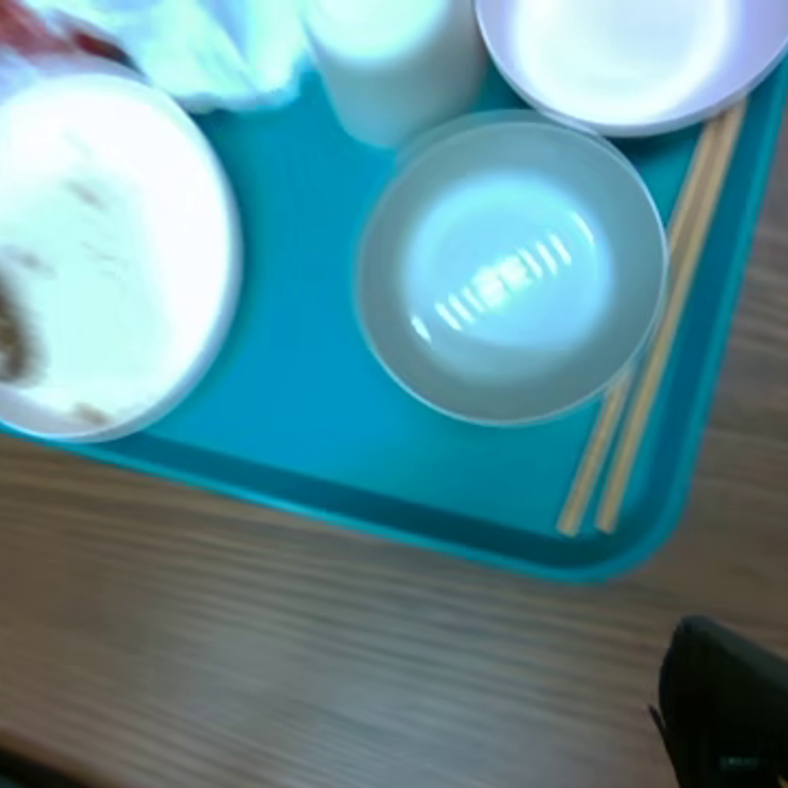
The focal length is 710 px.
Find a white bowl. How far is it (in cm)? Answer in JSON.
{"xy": [629, 66], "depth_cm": 29.4}
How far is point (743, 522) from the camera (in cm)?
30.0
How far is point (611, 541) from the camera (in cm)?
30.6
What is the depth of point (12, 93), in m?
0.350
